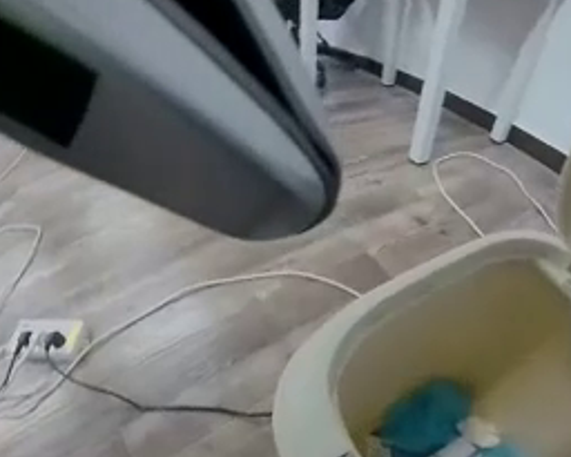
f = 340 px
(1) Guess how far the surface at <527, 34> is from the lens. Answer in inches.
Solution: approx. 43.4 inches
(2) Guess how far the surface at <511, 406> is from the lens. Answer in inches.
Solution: approx. 12.4 inches
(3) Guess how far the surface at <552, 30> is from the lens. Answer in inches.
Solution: approx. 40.0 inches
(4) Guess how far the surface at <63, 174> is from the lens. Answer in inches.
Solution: approx. 51.5 inches
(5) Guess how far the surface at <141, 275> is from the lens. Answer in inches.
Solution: approx. 32.7 inches
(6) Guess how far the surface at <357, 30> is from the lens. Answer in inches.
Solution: approx. 78.5 inches
